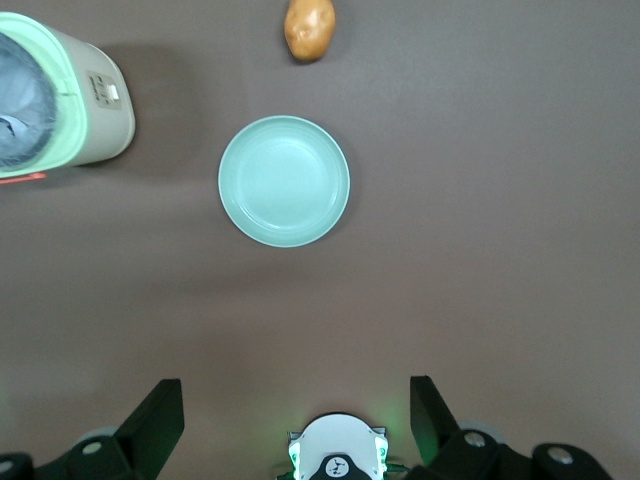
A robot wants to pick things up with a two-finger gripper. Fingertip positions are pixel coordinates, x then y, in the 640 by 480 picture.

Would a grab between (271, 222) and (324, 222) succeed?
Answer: No

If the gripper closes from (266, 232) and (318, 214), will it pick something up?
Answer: No

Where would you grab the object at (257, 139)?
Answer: [[221, 209], [271, 185]]

